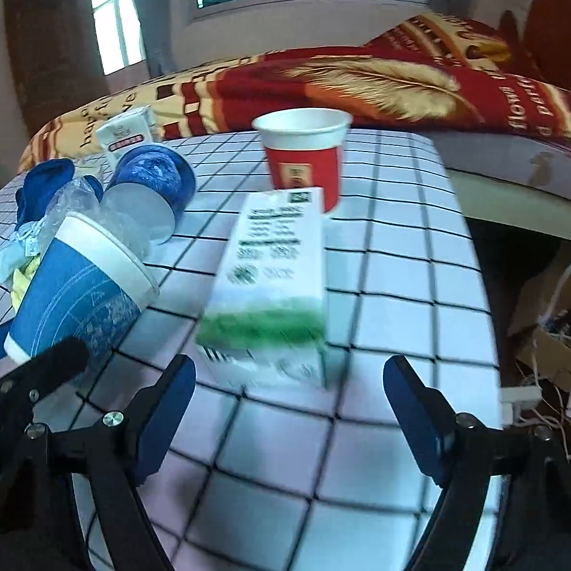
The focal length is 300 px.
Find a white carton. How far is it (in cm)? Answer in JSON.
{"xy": [261, 325], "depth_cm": 11.7}
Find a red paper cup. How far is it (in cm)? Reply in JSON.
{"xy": [302, 142], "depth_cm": 17.8}
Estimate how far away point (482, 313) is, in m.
0.150
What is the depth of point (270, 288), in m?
0.131
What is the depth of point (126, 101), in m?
0.497
